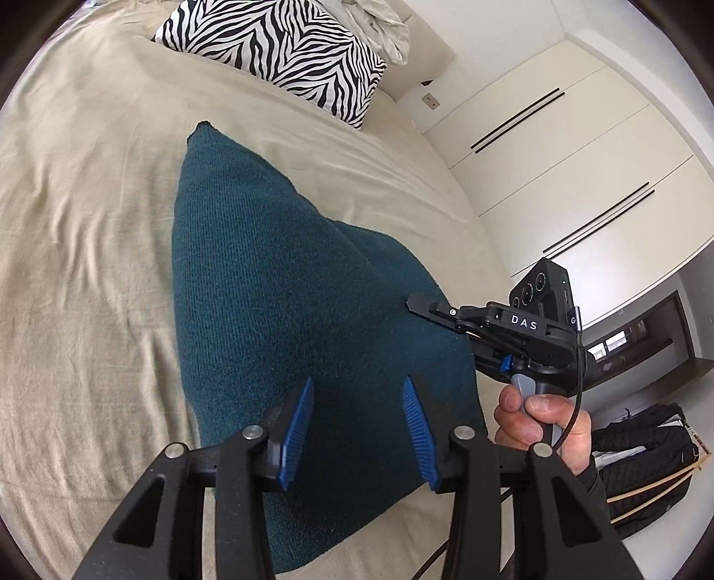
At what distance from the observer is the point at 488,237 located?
39.56 inches

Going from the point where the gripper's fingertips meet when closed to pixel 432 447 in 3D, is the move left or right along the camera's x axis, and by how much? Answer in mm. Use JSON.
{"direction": "right", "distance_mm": 23}

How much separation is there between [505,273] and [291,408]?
1.054m

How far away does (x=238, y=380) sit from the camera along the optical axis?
0.117 metres

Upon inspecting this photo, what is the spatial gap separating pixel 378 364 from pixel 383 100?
4.690 ft

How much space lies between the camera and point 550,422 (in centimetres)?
16.2

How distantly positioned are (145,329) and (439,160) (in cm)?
129.5

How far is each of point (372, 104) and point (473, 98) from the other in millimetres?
1477

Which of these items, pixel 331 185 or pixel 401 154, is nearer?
pixel 331 185

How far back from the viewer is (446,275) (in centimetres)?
48.1

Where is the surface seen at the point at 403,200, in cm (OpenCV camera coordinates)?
(9.1, -21.1, 50.6)

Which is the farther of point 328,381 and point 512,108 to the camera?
point 512,108

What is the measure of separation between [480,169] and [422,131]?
0.680 metres

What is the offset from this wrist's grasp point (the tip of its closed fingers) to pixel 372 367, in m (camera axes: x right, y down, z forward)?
(0.009, 0.000, 0.027)

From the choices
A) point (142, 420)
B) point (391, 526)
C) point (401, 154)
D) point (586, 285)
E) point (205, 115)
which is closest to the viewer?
point (142, 420)

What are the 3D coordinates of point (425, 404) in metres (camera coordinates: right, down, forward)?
(0.025, 0.035, 0.094)

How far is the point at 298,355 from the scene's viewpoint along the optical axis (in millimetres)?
133

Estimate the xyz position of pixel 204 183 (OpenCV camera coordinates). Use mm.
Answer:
(-107, -87, 154)

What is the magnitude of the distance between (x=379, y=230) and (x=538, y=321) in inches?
10.33

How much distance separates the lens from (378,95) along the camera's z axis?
1.105 meters

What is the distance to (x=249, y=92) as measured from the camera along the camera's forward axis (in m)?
0.328

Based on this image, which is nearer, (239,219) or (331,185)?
(239,219)

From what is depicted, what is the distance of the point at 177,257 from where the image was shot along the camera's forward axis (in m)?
0.136

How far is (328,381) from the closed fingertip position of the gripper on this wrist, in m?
0.017

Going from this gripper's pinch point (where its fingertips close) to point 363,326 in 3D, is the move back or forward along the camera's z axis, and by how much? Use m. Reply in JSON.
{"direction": "forward", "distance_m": 0.034}

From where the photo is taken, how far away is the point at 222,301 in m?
0.125

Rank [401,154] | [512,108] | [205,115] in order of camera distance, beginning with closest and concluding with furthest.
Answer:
1. [205,115]
2. [401,154]
3. [512,108]
